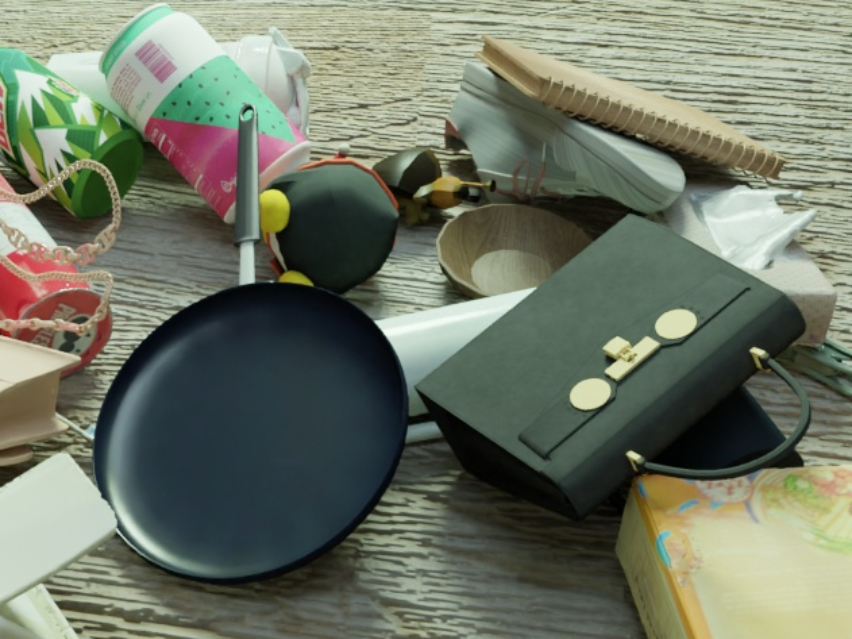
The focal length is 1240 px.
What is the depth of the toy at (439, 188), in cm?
95.5
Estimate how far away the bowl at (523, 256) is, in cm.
90.3
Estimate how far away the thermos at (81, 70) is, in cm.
104.2
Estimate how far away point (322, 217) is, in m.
0.855
